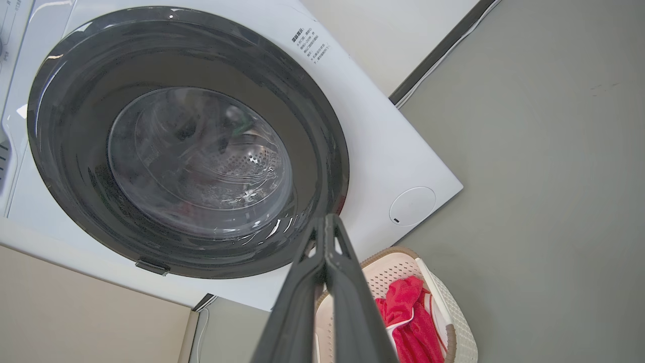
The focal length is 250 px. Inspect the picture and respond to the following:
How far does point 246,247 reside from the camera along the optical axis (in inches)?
23.59

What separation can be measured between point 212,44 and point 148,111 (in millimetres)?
170

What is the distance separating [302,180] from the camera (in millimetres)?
504

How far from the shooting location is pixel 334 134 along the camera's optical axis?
17.21 inches

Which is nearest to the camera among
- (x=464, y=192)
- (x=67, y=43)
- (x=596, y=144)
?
(x=67, y=43)

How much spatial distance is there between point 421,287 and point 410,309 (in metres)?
0.057

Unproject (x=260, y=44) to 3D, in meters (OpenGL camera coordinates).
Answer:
(-0.086, 0.217, -0.344)

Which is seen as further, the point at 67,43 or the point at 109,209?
the point at 109,209

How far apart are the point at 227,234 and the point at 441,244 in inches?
20.78

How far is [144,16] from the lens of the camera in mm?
319

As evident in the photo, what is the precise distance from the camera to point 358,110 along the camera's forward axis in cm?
46.4

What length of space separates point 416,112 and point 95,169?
0.970m

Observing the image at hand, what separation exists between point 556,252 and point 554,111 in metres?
0.352

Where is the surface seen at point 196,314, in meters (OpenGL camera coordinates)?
(-0.829, -0.752, -1.629)

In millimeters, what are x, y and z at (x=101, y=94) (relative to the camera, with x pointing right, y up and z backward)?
(-334, 160, -366)

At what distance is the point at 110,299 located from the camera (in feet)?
4.563

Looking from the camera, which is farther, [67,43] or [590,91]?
[590,91]

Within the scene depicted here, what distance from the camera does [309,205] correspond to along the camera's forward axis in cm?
53.5

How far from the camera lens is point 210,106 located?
435mm

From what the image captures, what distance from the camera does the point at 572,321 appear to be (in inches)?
14.91

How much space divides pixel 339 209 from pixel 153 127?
15.06 inches

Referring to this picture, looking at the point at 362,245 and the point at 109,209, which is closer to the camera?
the point at 109,209

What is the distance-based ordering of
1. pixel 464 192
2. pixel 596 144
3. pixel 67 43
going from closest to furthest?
pixel 67 43 < pixel 596 144 < pixel 464 192
